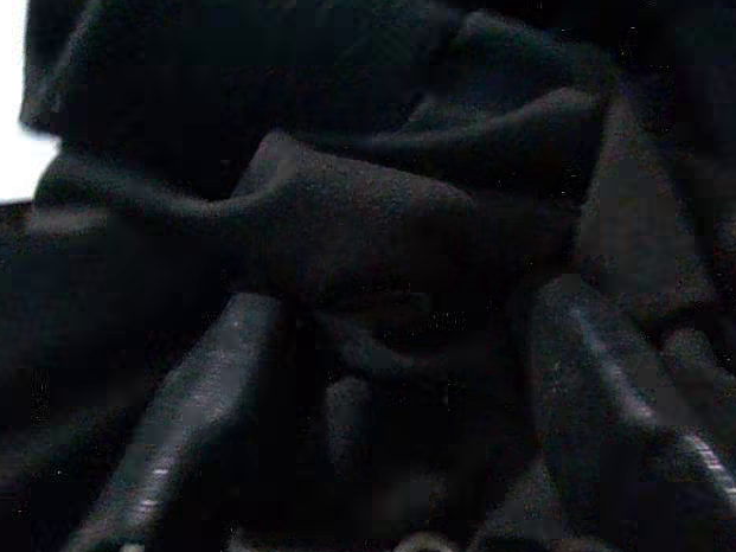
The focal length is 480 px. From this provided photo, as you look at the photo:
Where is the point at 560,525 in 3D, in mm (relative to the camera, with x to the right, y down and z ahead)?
(30, 39, 75)

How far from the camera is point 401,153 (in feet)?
0.279

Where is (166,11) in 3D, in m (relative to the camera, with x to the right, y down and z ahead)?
(-0.033, -0.044, 0.076)

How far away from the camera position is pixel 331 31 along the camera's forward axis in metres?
0.084

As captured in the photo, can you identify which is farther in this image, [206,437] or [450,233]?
[450,233]

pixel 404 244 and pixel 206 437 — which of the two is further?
pixel 404 244

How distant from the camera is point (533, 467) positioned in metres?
0.085

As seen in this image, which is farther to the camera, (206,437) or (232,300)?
(232,300)

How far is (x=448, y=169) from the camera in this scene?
0.086m

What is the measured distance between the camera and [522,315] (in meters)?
0.086

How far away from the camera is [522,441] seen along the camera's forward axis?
0.288 ft

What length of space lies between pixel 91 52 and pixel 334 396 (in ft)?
0.236

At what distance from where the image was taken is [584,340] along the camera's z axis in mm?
68

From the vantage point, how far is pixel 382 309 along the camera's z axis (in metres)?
0.084

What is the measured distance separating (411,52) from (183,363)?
0.220 ft

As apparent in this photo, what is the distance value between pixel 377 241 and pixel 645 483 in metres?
0.049

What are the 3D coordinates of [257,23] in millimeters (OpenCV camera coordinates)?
(-19, -44, 81)

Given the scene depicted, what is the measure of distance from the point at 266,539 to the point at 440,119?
0.254 ft

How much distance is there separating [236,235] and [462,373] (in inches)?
1.89

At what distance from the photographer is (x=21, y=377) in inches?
2.87

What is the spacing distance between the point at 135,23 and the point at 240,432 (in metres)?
0.067
